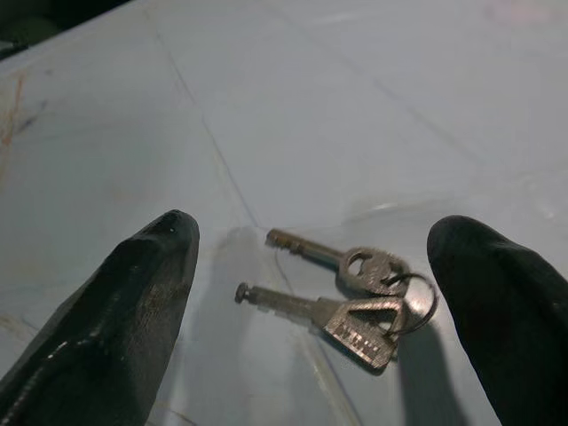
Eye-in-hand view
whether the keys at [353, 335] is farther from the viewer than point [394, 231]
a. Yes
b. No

b. No

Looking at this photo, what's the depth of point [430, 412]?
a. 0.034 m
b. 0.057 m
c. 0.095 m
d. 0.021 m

c. 0.095 m

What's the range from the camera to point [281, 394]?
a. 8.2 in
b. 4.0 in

b. 4.0 in

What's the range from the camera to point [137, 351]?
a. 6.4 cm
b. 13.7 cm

a. 6.4 cm

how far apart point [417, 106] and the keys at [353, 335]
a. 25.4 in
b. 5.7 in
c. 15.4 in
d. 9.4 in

b. 5.7 in

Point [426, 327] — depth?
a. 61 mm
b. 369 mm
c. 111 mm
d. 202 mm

c. 111 mm

